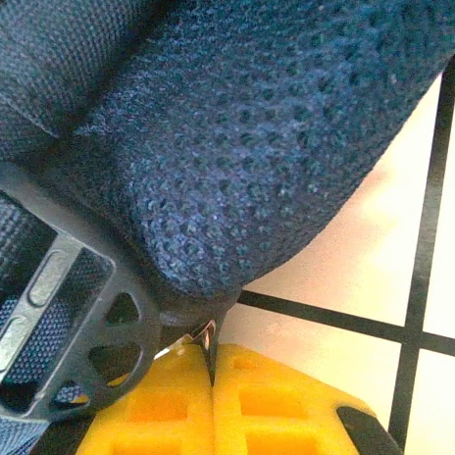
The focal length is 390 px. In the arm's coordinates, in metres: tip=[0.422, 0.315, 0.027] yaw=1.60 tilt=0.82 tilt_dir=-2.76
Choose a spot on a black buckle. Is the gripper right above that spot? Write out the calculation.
Black buckle: pixel (22, 309)
Going straight down, the gripper lands at: (215, 366)
Error right in the image ≈ -0.012 m
Error up in the image ≈ 0.010 m
Image right, in the arm's axes = (cos(yaw), sin(yaw)) = (cos(1.60), sin(1.60)) = (-0.029, 1.000)
Image up, in the arm's axes = (-sin(yaw), cos(yaw)) = (-1.000, -0.029)
Move = error right × image right + error up × image up = -0.012 × (-0.029, 1.000) + 0.010 × (-1.000, -0.029) = (-0.010, -0.012) m
Goal = tip + move = (0.422, 0.315) + (-0.010, -0.012) = (0.412, 0.303) m
Length of the move = √((-0.010)² + (-0.012)²) = 0.016 m
Lined up (within 0.02 m)? 0.016 < 0.02, so yes
